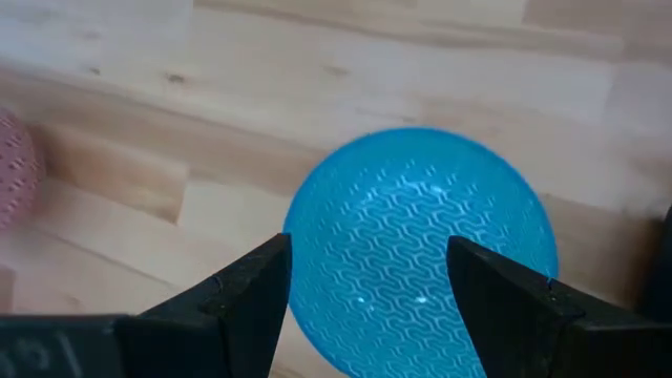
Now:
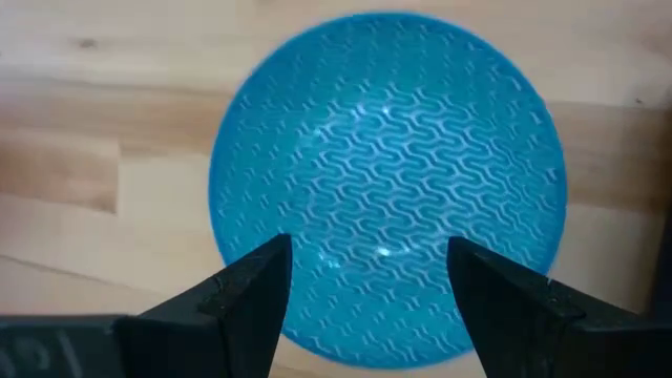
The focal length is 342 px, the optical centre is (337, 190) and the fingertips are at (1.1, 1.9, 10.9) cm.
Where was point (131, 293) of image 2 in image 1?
[168, 290]
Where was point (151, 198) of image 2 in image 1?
[210, 218]
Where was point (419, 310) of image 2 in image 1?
[429, 351]
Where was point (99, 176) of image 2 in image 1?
[166, 192]
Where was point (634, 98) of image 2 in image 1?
[622, 206]
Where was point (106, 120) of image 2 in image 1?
[181, 145]
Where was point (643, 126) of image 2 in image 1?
[625, 229]
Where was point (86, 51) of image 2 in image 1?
[174, 85]
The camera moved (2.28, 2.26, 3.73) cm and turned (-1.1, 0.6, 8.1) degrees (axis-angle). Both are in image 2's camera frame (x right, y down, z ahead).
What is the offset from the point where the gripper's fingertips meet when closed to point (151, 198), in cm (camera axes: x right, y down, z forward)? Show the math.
Same point in image 1: (210, 218)
Lens distortion: small
Corrected for the turn = (210, 218) rotated by (1.1, -0.6, -8.1) degrees = (211, 229)
Shift in x = 211 - 151 = 60 px
Pixels from centre = 211 - 337 = -126 px
Depth = (focal length × move right - pixels from centre × move ahead) / shift = (342 × 2.28 - (-126) × 3.73) / 60 = (779.76 - (-469.98)) / 60 = 1249.74 / 60 = 20.8 cm
Right of the camera = (x - centre x) × depth / focal length = (151 - 337) × 20.8 / 342 = -11.3 cm
Down from the camera = (y - centre y) × depth / focal length = (198 - 190) × 20.8 / 342 = 0.5 cm
Offset = (right, down, depth) - fingertips = (-11.3, 0.5, 20.8) - (1.1, 1.9, 10.9) = (-12.4, -1.4, 9.9) cm
Would closing now pinch that exact spot? no
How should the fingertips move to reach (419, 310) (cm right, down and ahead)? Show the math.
Same point in image 1: (429, 351)
Lens distortion: small
Corrected for the turn = (429, 351) rotated by (1.1, -0.6, -8.1) degrees = (445, 329)
Shift in x = 445 - 419 = 26 px
Pixels from centre = 445 - 337 = 108 px
Depth = (focal length × move right - pixels from centre × move ahead) / shift = (342 × 2.28 - 108 × 3.73) / 26 = (779.76 - 402.84) / 26 = 376.92 / 26 = 14.5 cm
Right of the camera = (x - centre x) × depth / focal length = (419 - 337) × 14.5 / 342 = 3.5 cm
Down from the camera = (y - centre y) × depth / focal length = (310 - 190) × 14.5 / 342 = 5.1 cm
Offset = (right, down, depth) - fingertips = (3.5, 5.1, 14.5) - (1.1, 1.9, 10.9) = (2.4, 3.2, 3.6) cm
Would closing now pinch that exact spot? no
